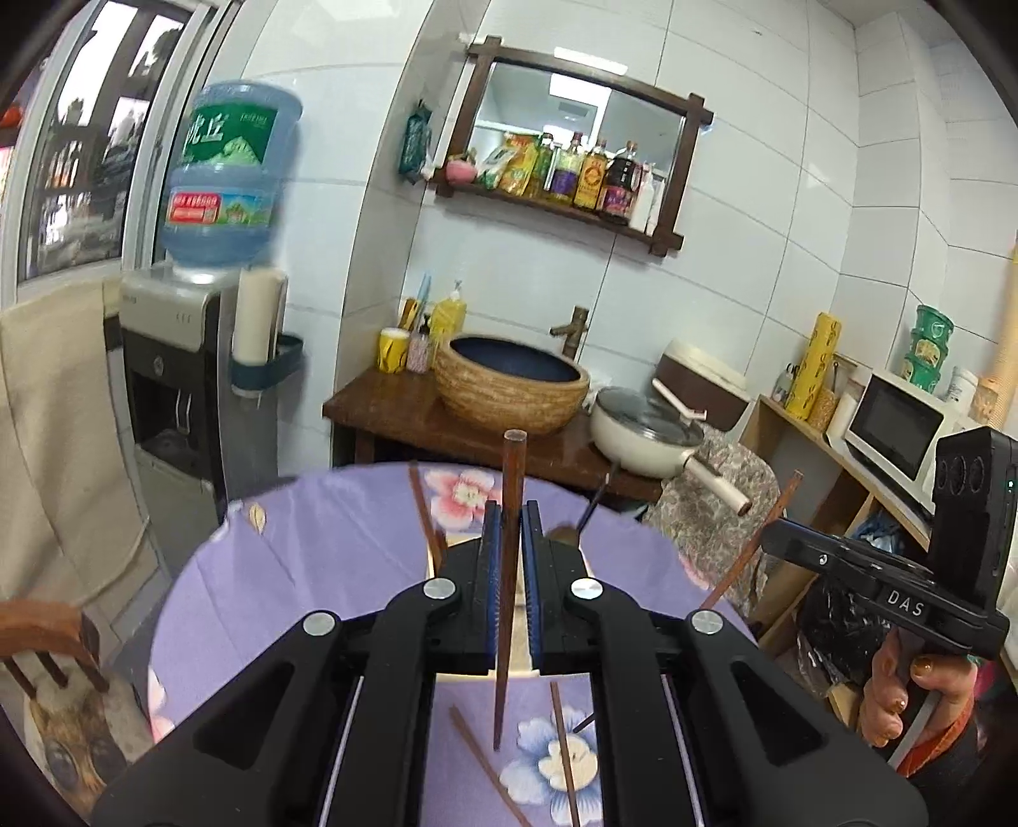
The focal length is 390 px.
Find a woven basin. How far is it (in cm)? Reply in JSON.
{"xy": [500, 386], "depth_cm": 79.6}
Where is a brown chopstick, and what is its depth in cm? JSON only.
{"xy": [461, 724], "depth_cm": 28.4}
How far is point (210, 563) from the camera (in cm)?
34.0
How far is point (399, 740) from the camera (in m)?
0.041
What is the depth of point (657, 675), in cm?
5.3
